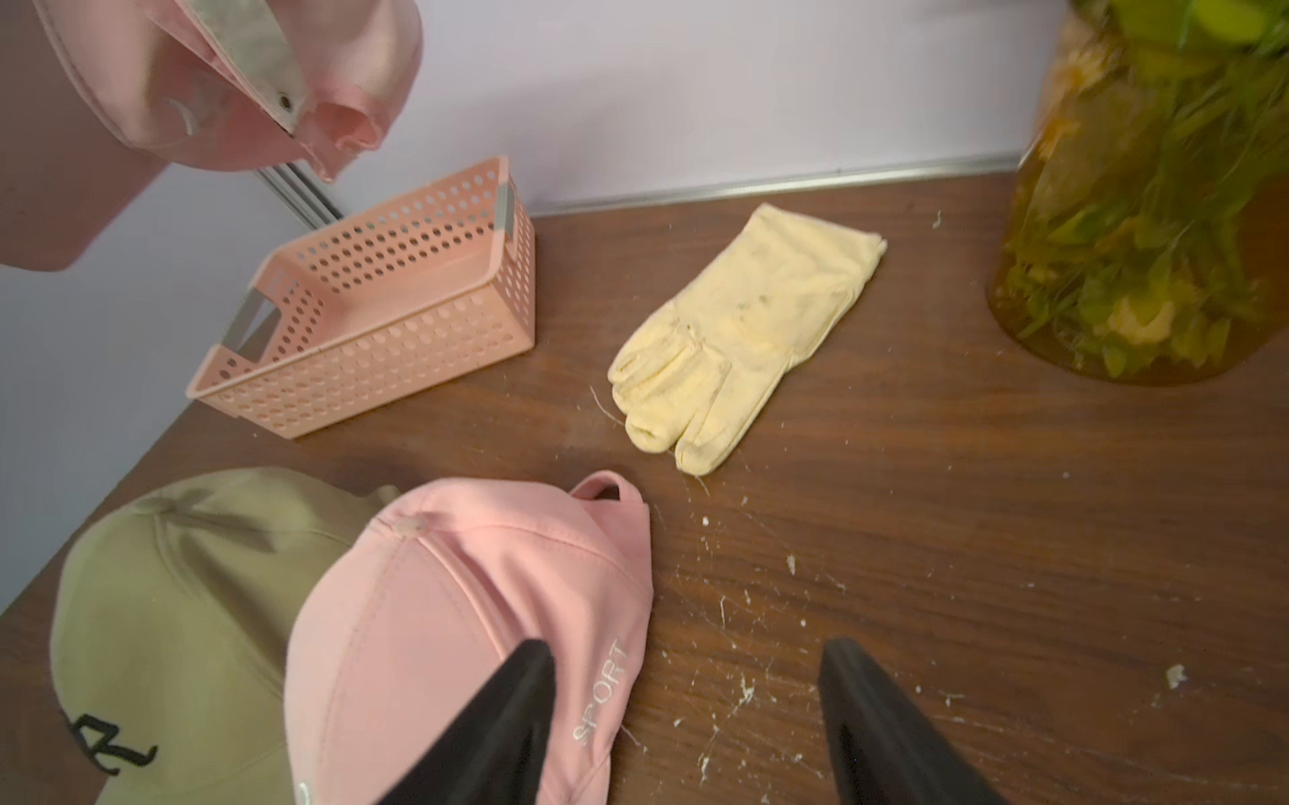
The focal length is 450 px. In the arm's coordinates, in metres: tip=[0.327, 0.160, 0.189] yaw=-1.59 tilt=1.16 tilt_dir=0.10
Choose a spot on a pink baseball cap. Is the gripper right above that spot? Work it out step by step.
Pink baseball cap: pixel (481, 565)
Where the gripper would land: (753, 739)
Gap right in the picture ≈ -0.111 m
Gap up in the picture ≈ 0.057 m
Picture right, in the arm's axes = (cos(yaw), sin(yaw)) = (cos(-1.59), sin(-1.59)) = (-0.019, -1.000)
Picture up, in the arm's axes = (-sin(yaw), cos(yaw)) = (1.000, -0.019)
Move = gap right · picture right + gap up · picture up = -0.111 · (-0.019, -1.000) + 0.057 · (1.000, -0.019) = (0.059, 0.110) m
Target = tip + move = (0.327, 0.160) + (0.059, 0.110) = (0.386, 0.270) m
Distance to move = √(0.059² + 0.110²) = 0.125 m
Lined up (within 0.02 m)? 0.125 ≥ 0.02, so no
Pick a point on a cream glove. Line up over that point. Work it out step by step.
Cream glove: pixel (695, 373)
Where the gripper would land: (753, 739)
Gap right in the picture ≈ -0.017 m
Gap up in the picture ≈ 0.216 m
Picture right, in the arm's axes = (cos(yaw), sin(yaw)) = (cos(-1.59), sin(-1.59)) = (-0.019, -1.000)
Picture up, in the arm's axes = (-sin(yaw), cos(yaw)) = (1.000, -0.019)
Move = gap right · picture right + gap up · picture up = -0.017 · (-0.019, -1.000) + 0.216 · (1.000, -0.019) = (0.216, 0.013) m
Target = tip + move = (0.327, 0.160) + (0.216, 0.013) = (0.543, 0.173) m
Distance to move = √(0.216² + 0.013²) = 0.216 m
Lined up to begin with (within 0.02 m)? 0.216 ≥ 0.02, so no
